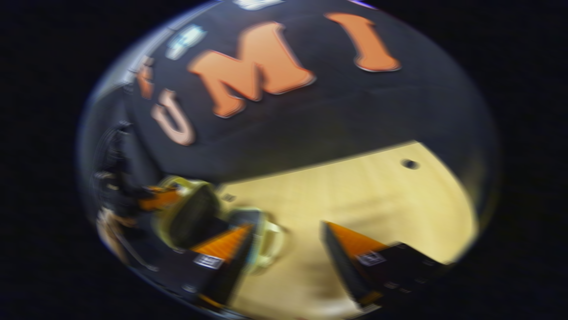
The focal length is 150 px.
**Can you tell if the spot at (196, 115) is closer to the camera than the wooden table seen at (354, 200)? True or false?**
false

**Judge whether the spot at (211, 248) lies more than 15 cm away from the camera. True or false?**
false

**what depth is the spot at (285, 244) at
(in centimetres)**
36.8

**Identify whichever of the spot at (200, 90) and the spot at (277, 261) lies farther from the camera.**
spot at (200, 90)

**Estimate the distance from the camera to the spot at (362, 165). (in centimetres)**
50.9

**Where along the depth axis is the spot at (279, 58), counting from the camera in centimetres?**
31.3

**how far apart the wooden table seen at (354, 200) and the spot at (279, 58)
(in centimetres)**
54.3

